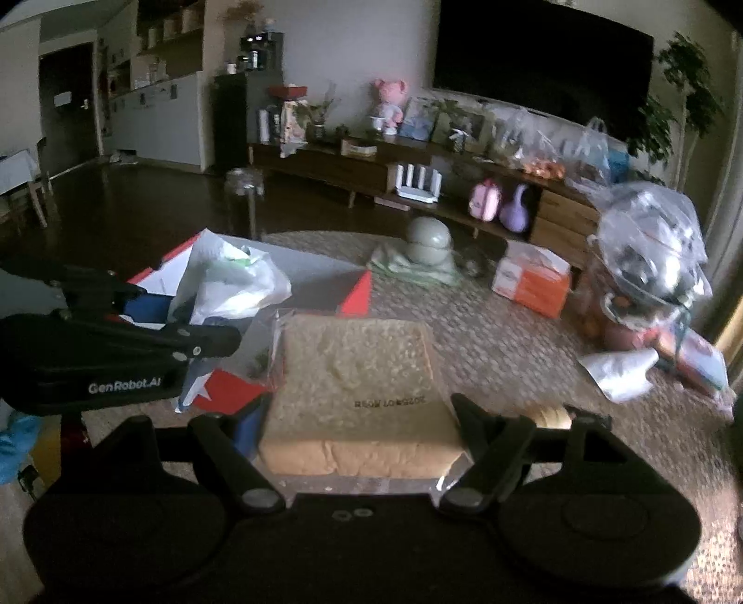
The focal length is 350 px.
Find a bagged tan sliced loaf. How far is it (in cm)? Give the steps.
Pixel: (358, 372)
Endpoints: (272, 393), (444, 401)
Size in the image = sqrt((444 - 272)^2 + (401 - 393)^2) = 172 px
True size ≈ 6.6 cm
Depth = focal length * true size / size in the image = 350 * 6.6 / 172 = 13.4 cm
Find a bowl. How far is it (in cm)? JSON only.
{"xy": [650, 256], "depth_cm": 35.4}
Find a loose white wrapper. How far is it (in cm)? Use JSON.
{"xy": [620, 370], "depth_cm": 42.4}
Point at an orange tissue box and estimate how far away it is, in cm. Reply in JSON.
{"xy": [534, 281], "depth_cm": 53.6}
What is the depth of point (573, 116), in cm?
130.8
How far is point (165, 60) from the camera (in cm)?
247.0
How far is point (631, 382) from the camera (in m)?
0.416
